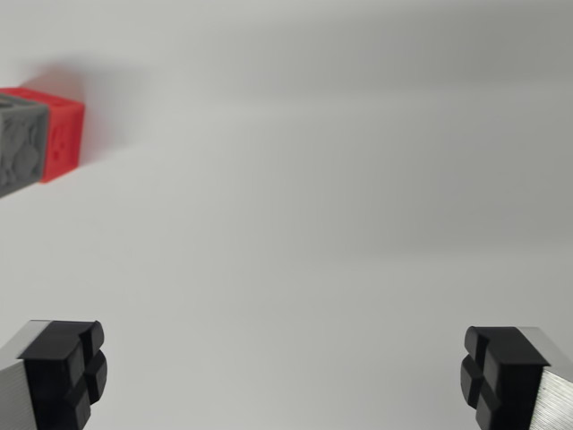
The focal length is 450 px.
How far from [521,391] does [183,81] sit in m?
0.324

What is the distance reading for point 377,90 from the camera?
35.3 cm

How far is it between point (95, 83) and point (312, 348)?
11.50 inches

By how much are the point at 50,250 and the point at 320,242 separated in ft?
0.769

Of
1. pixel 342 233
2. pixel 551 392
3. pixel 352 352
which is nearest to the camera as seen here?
pixel 551 392

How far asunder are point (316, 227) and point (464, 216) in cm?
12.4

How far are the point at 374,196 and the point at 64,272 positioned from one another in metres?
0.279

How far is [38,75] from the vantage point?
35.3 centimetres

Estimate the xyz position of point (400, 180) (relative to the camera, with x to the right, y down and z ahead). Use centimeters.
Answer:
(8.8, -3.0, 37.4)

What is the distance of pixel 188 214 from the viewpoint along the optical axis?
385mm

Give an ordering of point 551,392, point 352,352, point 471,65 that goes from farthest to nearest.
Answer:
point 352,352 → point 471,65 → point 551,392

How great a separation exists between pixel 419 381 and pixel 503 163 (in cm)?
21.5

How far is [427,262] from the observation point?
0.396m

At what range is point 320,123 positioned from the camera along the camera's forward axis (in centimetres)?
36.1

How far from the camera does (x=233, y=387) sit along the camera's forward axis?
0.436m

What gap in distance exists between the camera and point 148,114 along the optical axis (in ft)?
1.184

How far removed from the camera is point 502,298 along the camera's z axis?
405 mm

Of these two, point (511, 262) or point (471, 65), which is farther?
point (511, 262)

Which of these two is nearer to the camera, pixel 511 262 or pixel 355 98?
pixel 355 98

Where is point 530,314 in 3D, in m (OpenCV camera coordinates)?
(0.212, 0.088, 0.410)

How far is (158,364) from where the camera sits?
0.429 metres

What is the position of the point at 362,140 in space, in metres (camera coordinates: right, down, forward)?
(0.055, -0.061, 0.365)

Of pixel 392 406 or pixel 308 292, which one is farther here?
pixel 392 406
